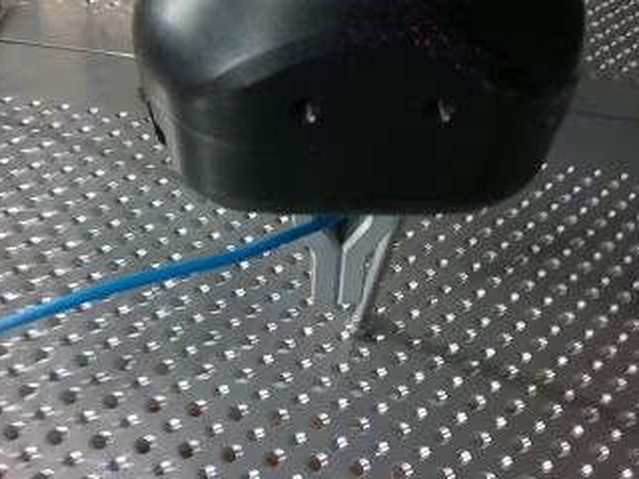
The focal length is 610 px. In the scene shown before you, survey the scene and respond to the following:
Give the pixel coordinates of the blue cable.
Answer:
[62,304]

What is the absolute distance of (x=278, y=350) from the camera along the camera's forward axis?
32.2cm

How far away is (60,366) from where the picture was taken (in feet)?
0.966

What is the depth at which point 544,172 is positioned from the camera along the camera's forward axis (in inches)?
17.36

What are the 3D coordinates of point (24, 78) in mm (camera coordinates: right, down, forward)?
(-213, -116, 434)

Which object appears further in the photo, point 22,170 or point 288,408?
point 22,170

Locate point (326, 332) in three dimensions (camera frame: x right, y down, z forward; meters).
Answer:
(0.004, 0.050, 0.329)

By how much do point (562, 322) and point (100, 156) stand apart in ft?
0.992

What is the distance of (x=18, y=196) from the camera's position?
1.186 feet

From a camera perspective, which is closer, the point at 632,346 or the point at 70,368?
the point at 70,368

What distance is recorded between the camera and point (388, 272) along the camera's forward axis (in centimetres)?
36.5

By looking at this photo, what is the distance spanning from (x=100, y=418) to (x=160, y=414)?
0.090 feet

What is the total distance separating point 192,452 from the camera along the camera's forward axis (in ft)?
0.915

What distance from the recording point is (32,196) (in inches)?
14.30

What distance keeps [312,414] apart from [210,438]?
51 mm

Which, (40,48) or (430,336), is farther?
(40,48)

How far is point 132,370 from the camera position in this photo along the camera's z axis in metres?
0.299

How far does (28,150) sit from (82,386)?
7.04 inches
